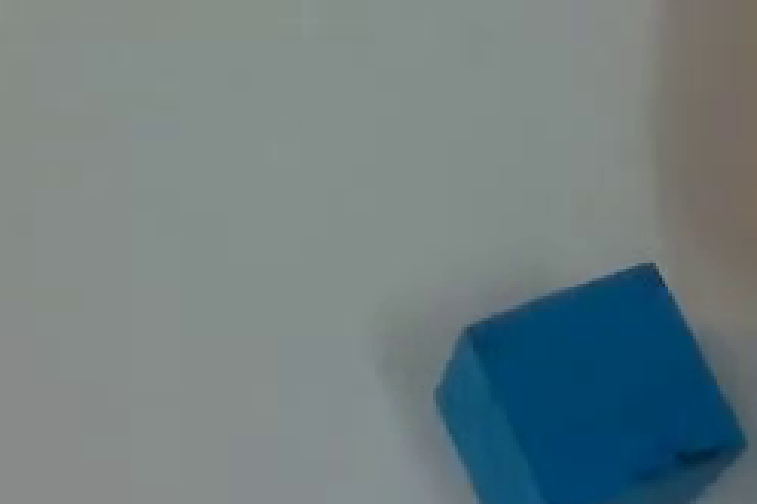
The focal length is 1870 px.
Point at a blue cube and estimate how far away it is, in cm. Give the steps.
Location: (587, 413)
Endpoints: (469, 463), (704, 359)
Size in pixels = sqrt((704 - 469)^2 + (463 - 359)^2) = 257 px
Physical size: about 6.1 cm
Depth = focal length * physical size / size in pixels = 1870 * 6.1 / 257 = 44.4 cm
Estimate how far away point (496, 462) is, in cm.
43.3
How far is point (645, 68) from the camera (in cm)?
51.6
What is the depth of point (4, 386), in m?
0.458
